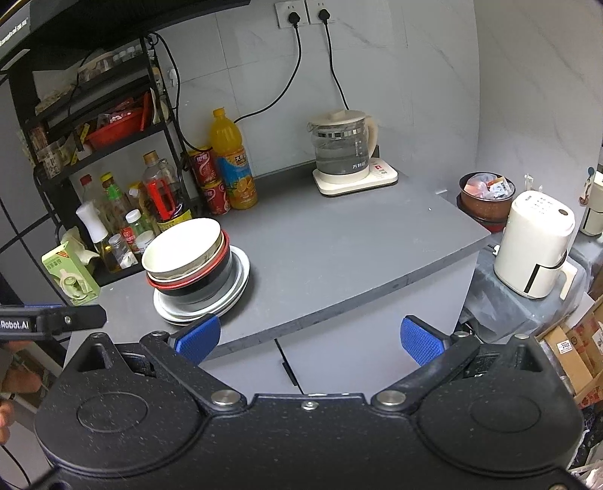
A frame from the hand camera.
Given 900 millimetres, is the spot at pixel <267, 382> nearer the camera than that?
Answer:
yep
Identify whichever of the spot at pixel <357, 384> and the spot at pixel <212, 243> lies farther from the camera.
Answer:
the spot at pixel <357, 384>
Work out how far the spot at pixel <288, 281> is from the camera's viewpoint. [millimeters]
Answer:
516 millimetres
Is the spot at pixel <312, 97> nearer than 500 millimetres to the camera or not?
Answer:
nope
Report the depth value at the spot at pixel <303, 99>. [millimeters]
Answer:
727 millimetres
Could you estimate how far the spot at pixel <311, 196> is from the camera? [millimeters]
Answer:
758 millimetres
Calculate the distance from the spot at pixel <288, 281> to the spot at pixel <212, 243>. [millimeters]
Answer:
163 millimetres
What is the distance between the spot at pixel <311, 196> and the spot at pixel <357, 384>, measured point to point? [millimeters]
Answer:
533 millimetres
